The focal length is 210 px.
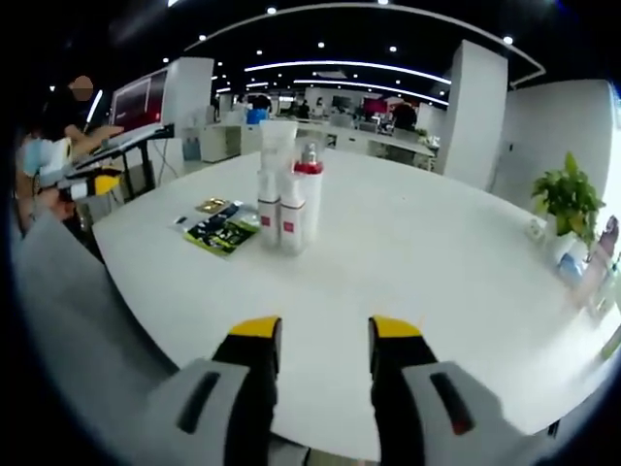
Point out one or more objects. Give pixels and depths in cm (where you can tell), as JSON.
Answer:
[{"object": "table", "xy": [417, 252], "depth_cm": 33.8}, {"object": "potted plant", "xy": [568, 199]}, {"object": "white bench", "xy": [437, 252], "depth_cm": 34.4}]

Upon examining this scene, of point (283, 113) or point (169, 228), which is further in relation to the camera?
point (283, 113)

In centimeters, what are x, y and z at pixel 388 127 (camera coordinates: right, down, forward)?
(132.5, -197.3, 348.9)

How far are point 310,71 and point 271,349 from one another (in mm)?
6176

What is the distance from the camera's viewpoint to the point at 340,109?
4704mm

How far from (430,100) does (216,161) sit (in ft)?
17.633

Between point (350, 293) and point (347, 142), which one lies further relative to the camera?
point (347, 142)

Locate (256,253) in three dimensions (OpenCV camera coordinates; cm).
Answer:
(-9.8, 3.9, 29.8)

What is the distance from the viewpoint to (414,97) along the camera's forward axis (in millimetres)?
4138

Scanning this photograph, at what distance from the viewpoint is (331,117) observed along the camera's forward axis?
162.26 inches

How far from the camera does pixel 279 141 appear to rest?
267 millimetres

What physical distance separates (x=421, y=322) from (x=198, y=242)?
1.177ft

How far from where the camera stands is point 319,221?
0.398m

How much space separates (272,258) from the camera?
29.3 centimetres

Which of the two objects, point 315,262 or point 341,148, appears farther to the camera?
point 341,148

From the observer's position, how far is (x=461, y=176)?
207.9 cm

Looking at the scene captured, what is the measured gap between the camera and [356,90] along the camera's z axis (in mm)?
4520

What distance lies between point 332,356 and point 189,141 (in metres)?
4.860
